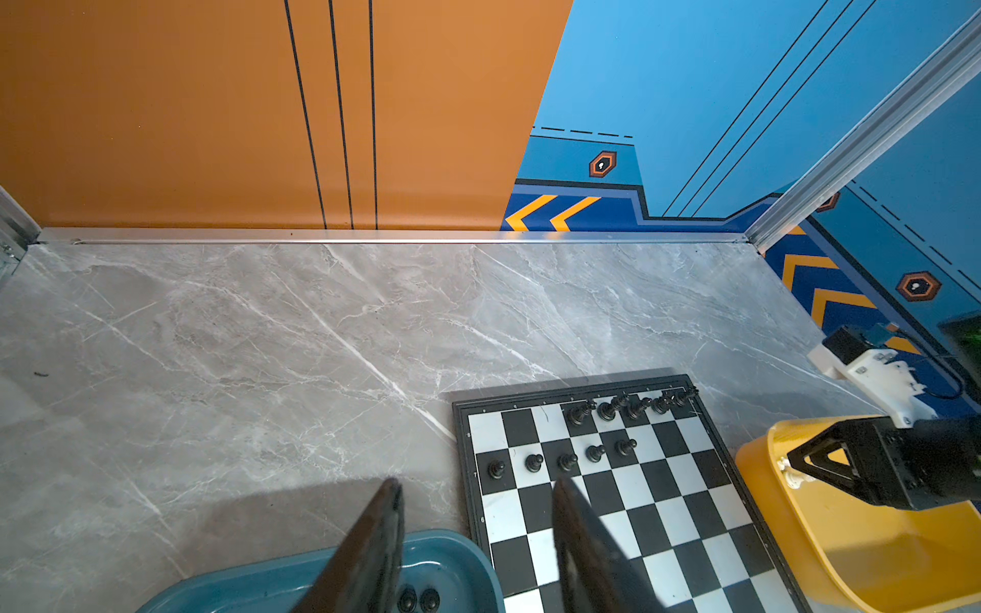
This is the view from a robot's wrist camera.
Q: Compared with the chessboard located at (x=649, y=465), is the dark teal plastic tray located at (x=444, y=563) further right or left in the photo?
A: left
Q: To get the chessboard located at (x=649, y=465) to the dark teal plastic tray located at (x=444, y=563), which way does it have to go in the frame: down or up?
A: down
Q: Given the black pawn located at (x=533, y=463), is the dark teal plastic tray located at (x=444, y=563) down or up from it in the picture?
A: down
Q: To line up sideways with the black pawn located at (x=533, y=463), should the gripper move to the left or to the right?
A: right
